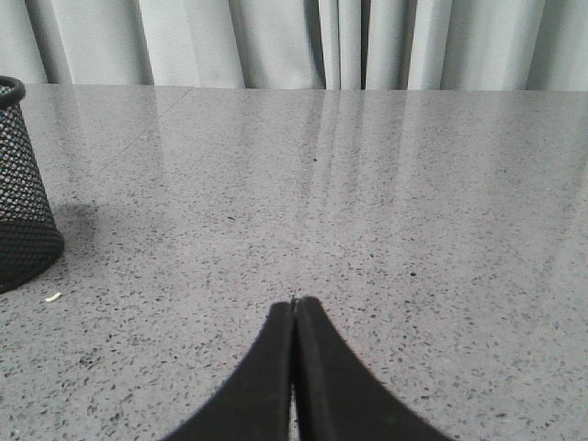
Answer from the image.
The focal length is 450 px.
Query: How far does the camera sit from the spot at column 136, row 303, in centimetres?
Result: Roughly 23.3 cm.
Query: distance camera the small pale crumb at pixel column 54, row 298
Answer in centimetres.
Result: Roughly 23.6 cm.
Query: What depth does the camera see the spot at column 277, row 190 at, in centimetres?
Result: Roughly 34.8 cm.
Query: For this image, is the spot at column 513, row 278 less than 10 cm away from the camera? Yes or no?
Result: No.
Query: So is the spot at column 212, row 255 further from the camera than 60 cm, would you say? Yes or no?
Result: No.
